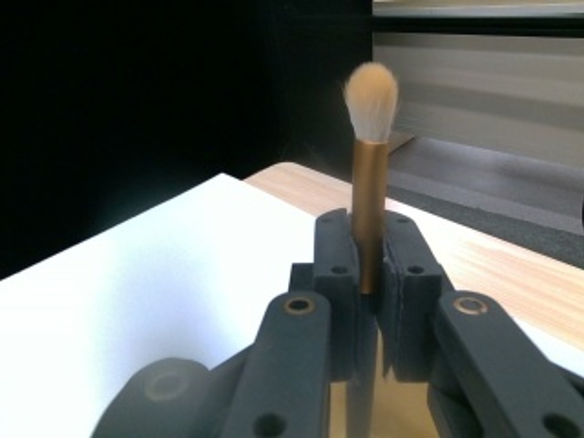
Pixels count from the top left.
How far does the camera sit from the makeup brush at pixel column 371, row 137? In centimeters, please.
8.3 cm.
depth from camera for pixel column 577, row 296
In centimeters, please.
29.1 cm.
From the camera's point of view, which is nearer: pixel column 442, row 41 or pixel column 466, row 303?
Pixel column 466, row 303.
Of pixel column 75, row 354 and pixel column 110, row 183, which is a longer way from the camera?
Pixel column 110, row 183.
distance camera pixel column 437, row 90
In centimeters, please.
139.3 cm.
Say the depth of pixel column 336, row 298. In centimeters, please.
7.6 cm.
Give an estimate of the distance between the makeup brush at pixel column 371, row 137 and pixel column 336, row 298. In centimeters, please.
3.4 cm.
